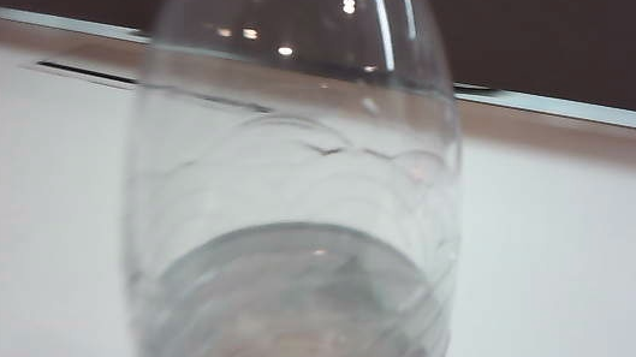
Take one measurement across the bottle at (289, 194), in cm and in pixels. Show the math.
True span ≈ 24.8 cm
Endpoints: (128, 194), (457, 194)
Span in the image = 457 − 128 = 329 px
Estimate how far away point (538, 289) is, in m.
0.33
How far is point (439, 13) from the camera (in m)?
0.57
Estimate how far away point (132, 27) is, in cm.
75.9
